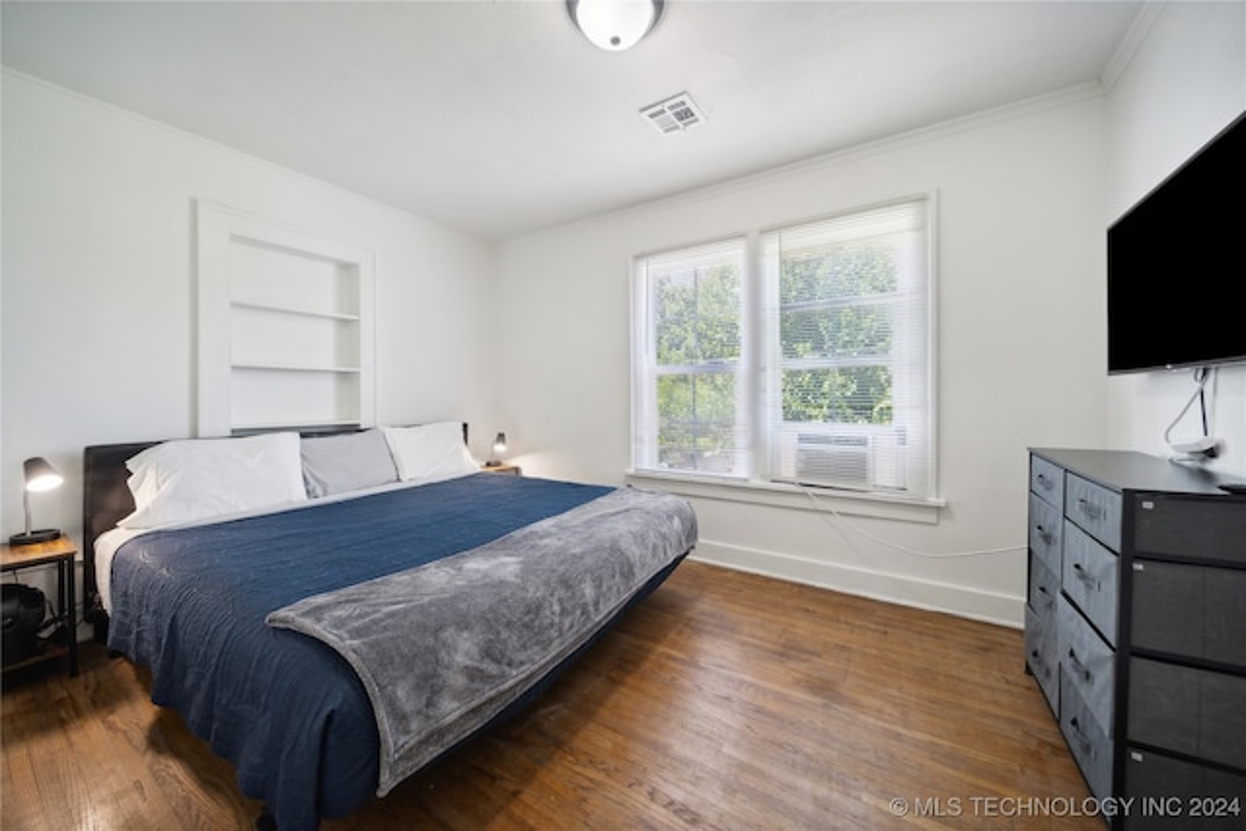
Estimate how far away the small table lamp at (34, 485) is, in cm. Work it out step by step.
Endpoints: (42, 456), (26, 545)
True size: about 39.3 cm
Apparent size = sqrt((42 - 26)^2 + (545 - 456)^2) = 90 px
Focal length: about 450 px
Distance from the camera = focal length * true size / apparent size = 450 * 39.3 / 90 = 196.5 cm
